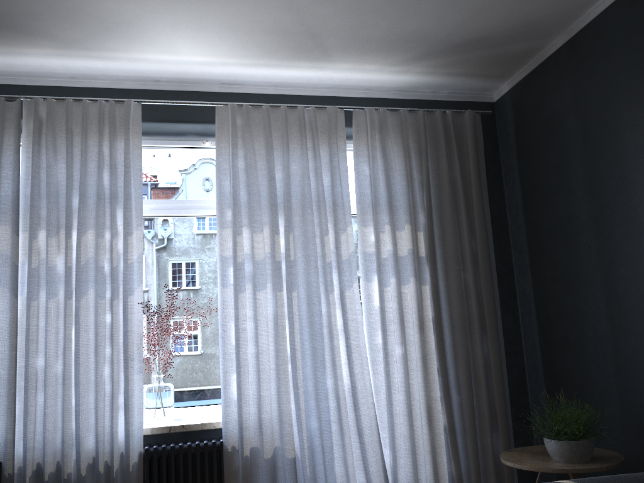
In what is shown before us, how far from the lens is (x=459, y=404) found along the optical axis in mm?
3514

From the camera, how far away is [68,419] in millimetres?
2988

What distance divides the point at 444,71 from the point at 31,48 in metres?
2.53

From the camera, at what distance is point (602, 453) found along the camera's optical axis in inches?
113

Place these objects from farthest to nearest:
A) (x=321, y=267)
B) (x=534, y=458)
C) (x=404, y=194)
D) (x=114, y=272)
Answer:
(x=404, y=194), (x=321, y=267), (x=114, y=272), (x=534, y=458)

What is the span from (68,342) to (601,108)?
126 inches

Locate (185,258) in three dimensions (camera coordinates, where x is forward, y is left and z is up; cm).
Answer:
(369, 90, -6)

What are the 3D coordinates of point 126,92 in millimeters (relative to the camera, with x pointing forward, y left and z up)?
(3582, 1254, 1013)

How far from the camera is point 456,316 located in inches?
141

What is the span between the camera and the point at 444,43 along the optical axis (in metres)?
3.37

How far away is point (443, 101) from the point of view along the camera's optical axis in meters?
4.06

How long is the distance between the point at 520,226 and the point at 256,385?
2.09 metres

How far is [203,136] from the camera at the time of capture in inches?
153

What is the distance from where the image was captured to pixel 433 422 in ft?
11.2

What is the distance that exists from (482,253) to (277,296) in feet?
4.55

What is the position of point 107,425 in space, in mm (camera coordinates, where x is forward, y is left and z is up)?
(3055, 1173, -959)

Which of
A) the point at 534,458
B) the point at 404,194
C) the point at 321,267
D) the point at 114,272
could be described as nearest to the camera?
the point at 534,458

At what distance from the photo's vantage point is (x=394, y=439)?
10.9 ft

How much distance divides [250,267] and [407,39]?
5.42 ft

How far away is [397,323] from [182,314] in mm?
1388

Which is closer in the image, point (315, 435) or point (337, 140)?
point (315, 435)

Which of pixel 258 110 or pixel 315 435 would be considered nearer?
pixel 315 435

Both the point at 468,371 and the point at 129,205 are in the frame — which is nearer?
the point at 129,205
